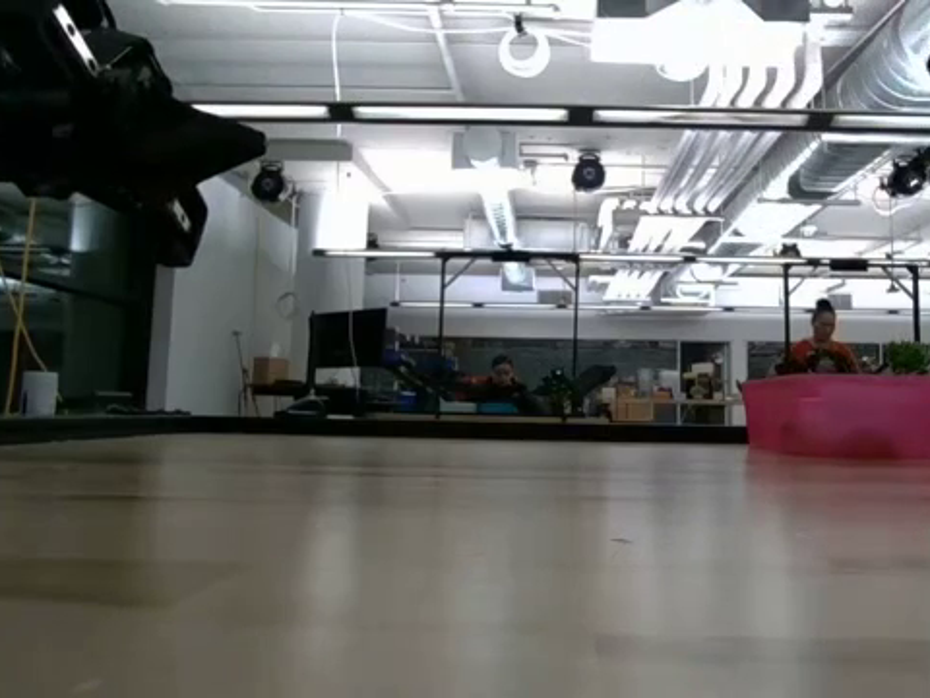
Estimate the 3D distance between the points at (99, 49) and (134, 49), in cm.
2.0
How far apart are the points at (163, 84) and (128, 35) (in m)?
0.038
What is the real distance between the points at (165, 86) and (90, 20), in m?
0.092
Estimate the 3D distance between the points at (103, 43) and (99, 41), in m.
0.003
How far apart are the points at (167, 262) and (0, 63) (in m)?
0.147
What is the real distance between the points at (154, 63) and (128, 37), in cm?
2.4
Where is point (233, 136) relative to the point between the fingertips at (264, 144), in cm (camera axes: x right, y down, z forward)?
-1.4, -0.1, -1.1
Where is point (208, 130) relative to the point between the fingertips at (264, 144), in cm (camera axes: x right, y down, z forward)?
-2.7, -0.3, -1.5
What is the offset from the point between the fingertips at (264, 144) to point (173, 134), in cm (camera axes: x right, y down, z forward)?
-4.2, 0.3, -2.6
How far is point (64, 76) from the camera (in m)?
0.320
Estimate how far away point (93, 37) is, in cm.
40.2
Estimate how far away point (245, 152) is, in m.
0.393
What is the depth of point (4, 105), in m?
0.360
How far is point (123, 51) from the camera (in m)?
0.400
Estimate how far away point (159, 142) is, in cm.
36.7
